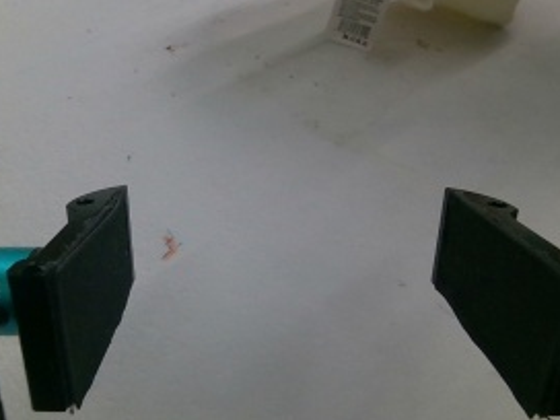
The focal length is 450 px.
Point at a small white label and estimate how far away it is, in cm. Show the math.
Pixel: (361, 3)
Edge pixels: (335, 1), (379, 13)
Apparent span = √((379 - 335)² + (13 - 1)²) = 46 px
Physical span ≈ 2.6 cm
Depth = focal length · physical span / apparent span = 450 · 2.6 / 46 = 25.4 cm
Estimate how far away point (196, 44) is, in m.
0.266
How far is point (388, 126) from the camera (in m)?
0.215
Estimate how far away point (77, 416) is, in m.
0.132
